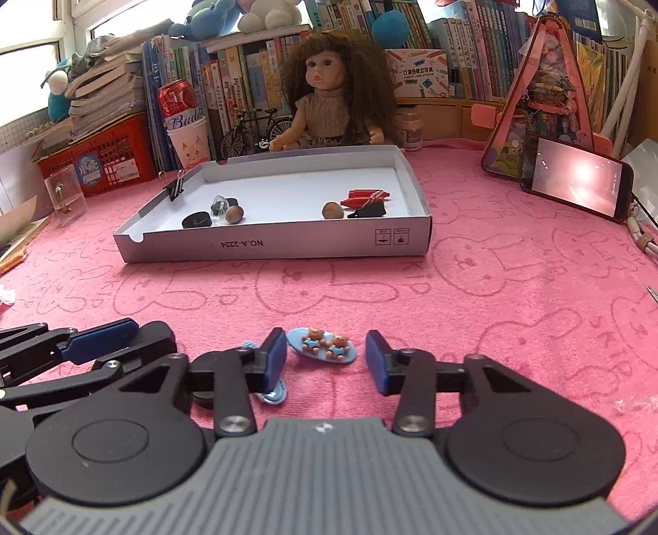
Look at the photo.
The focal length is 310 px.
distance from camera to the point at 227,233:
243 millimetres
the point at 165,270 distance to camera:
258 millimetres
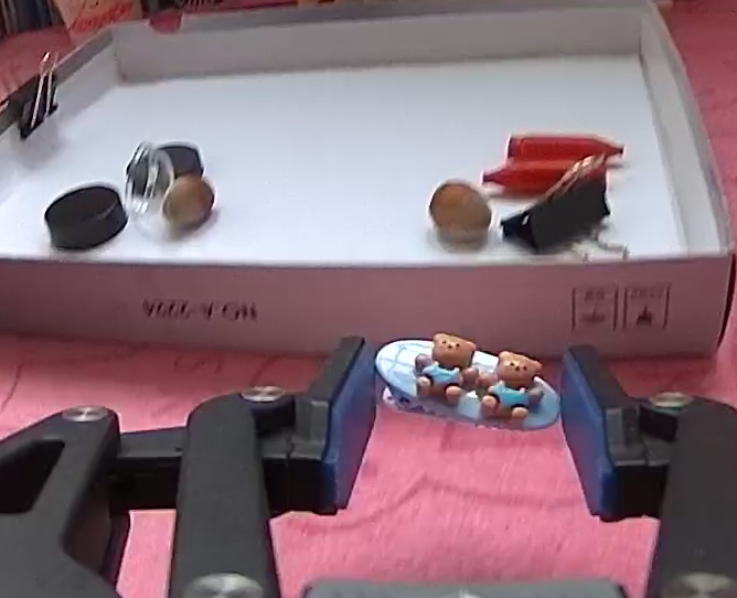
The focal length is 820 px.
distance from camera to the point at 425,181:
319 millimetres
the point at 313,535 distance to camera:
198 millimetres
